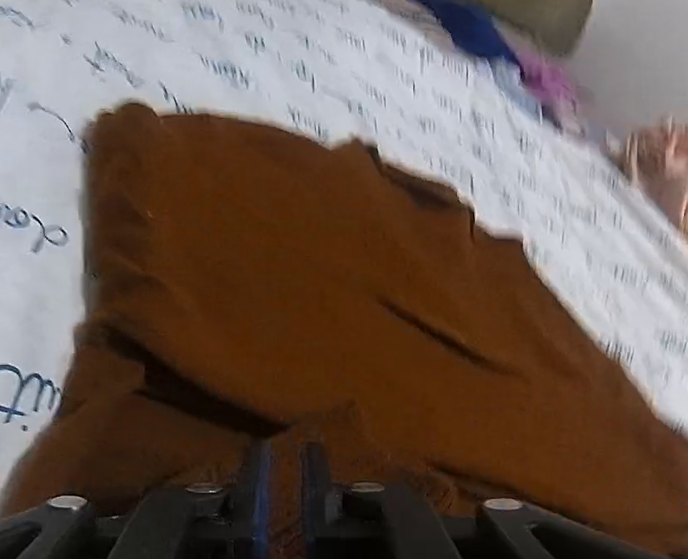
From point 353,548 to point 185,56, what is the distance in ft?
1.128

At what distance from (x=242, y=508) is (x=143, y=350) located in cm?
11.4

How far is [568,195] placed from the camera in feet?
2.146

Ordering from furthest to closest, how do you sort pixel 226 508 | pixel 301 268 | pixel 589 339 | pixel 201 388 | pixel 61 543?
pixel 589 339 > pixel 301 268 > pixel 201 388 > pixel 226 508 > pixel 61 543

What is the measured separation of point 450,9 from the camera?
1.212 m

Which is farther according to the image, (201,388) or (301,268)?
(301,268)

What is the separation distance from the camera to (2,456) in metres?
0.159

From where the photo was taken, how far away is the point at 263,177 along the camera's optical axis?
0.323 m

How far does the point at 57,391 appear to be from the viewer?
0.184 meters

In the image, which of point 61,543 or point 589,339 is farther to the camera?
point 589,339

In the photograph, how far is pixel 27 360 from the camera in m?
0.184

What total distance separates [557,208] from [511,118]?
125 mm

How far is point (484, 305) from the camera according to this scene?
38.0 cm

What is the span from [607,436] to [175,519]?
1.126 feet

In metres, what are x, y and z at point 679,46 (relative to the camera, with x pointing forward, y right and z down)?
(2.019, 1.279, -0.885)

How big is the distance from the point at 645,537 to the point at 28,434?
33.2 centimetres

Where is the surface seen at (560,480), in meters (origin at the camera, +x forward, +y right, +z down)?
(0.302, 0.114, 0.102)

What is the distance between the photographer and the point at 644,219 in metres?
0.790

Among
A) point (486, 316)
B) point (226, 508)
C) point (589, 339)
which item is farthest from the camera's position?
point (589, 339)

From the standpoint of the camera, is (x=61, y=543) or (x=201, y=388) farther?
(x=201, y=388)

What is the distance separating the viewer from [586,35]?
2.280 metres

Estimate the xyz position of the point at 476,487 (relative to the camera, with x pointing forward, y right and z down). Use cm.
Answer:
(26.4, 6.0, 9.1)

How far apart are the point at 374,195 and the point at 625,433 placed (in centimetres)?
22.8
